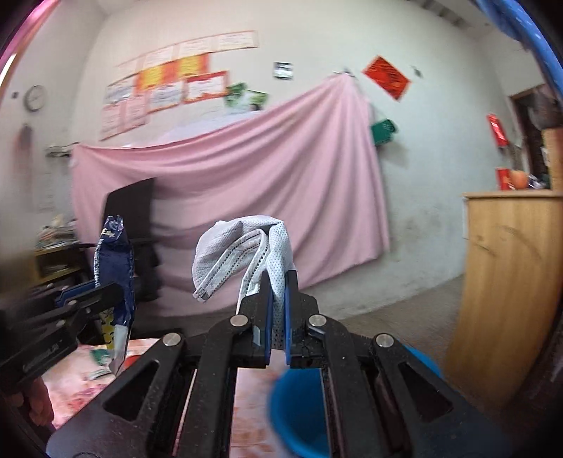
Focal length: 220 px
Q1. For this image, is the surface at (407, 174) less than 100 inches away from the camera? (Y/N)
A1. Y.

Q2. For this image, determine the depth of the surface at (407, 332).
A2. 36 inches.

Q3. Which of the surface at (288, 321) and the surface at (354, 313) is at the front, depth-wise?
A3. The surface at (288, 321).

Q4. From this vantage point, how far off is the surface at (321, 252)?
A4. 43 inches.

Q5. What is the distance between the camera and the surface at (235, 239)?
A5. 6 inches.

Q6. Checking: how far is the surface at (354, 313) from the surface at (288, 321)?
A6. 53 inches.

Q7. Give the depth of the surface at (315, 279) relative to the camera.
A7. 44 inches.

